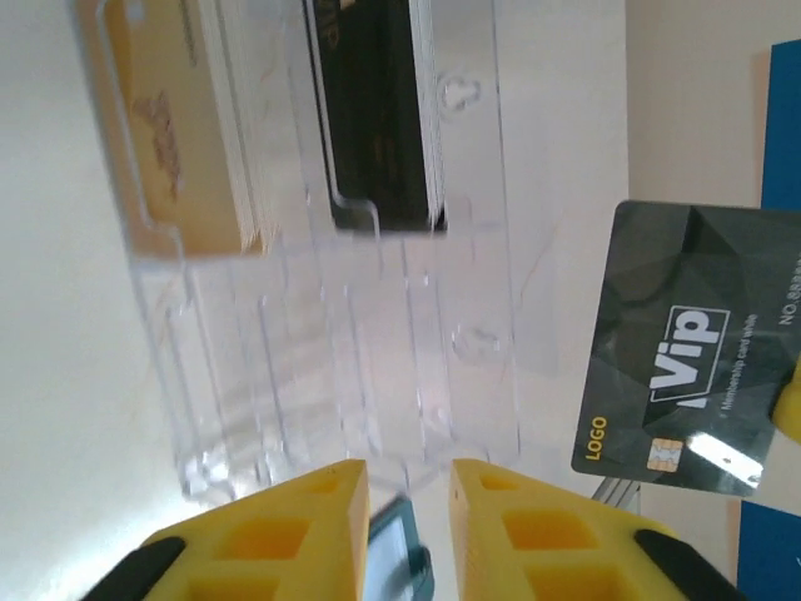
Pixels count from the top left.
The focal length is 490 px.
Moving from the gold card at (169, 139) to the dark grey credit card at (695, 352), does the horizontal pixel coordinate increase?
yes
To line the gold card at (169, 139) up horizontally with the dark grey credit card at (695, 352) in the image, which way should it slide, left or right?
right
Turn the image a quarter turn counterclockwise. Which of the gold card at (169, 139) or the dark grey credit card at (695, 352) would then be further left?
the gold card
